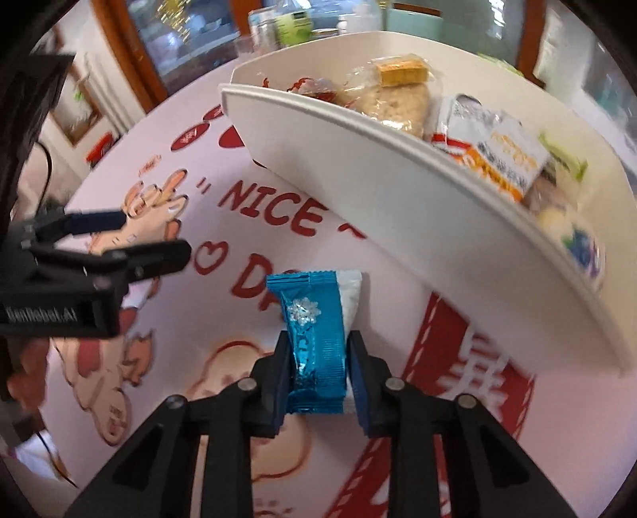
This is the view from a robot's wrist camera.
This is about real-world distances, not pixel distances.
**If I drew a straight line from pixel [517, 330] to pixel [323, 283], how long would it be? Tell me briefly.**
distance from pixel [517, 330] to pixel [323, 283] is roughly 102mm

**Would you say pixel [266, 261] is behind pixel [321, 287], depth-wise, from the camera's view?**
yep

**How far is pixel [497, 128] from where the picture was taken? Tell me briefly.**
The camera sees pixel [497, 128] at a depth of 110mm.

